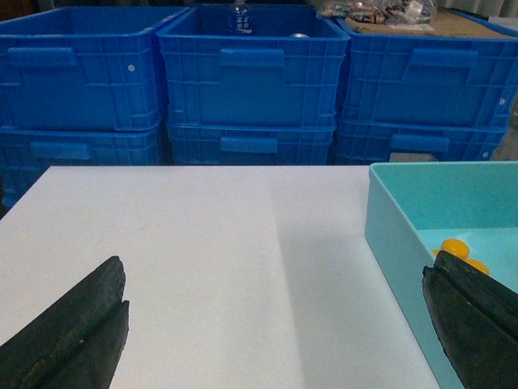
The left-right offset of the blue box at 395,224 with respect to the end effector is 14.1 cm to the right.
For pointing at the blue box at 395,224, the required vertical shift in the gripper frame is down.
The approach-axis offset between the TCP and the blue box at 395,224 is 22.8 cm.
